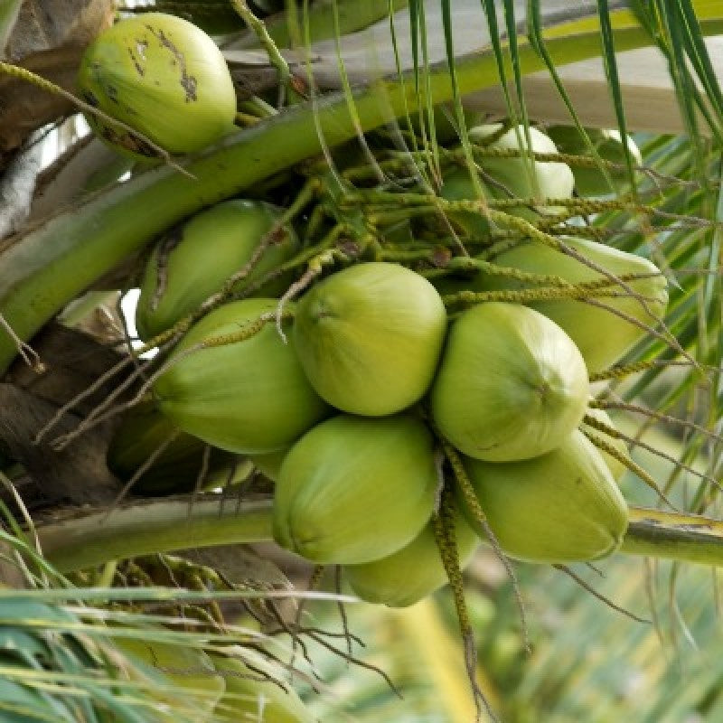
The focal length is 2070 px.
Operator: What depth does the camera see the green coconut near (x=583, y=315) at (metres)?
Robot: 2.641 m
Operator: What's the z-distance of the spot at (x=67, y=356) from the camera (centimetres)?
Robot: 292.2 cm
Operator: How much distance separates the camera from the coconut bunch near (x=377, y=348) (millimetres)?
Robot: 2467 mm
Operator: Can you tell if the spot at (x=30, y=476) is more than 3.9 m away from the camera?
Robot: no
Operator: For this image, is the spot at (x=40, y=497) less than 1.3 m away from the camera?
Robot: no
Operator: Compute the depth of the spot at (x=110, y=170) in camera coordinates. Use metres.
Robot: 3.074 m
